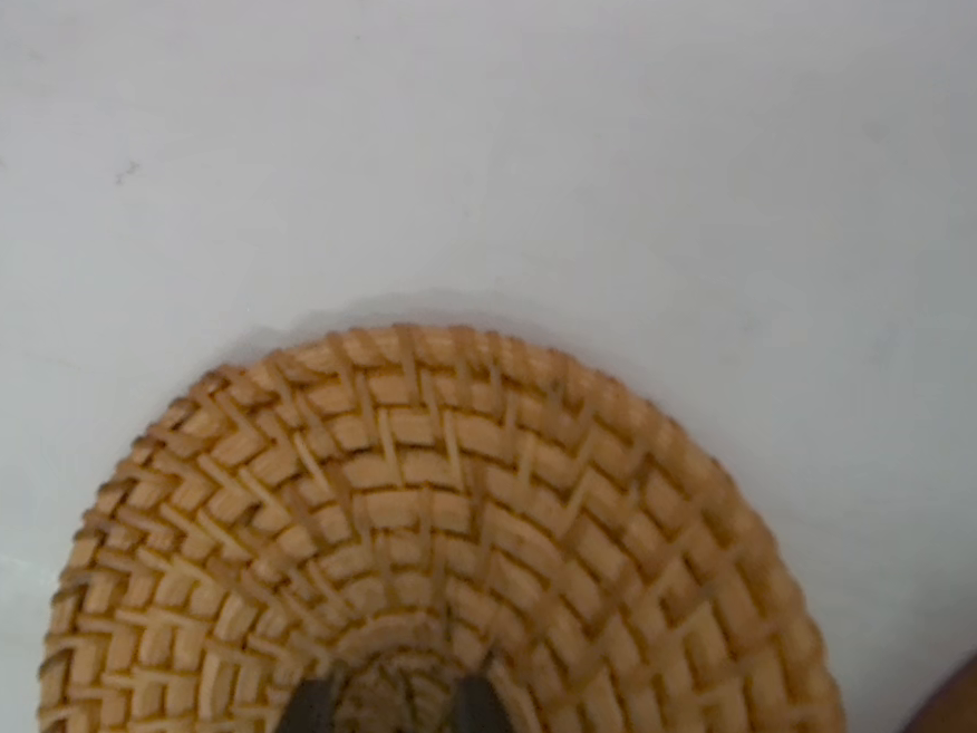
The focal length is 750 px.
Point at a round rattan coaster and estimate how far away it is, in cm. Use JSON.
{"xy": [396, 502], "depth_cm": 9.2}
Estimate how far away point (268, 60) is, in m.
0.106
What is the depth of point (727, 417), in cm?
9.5
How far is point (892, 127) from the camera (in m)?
0.093
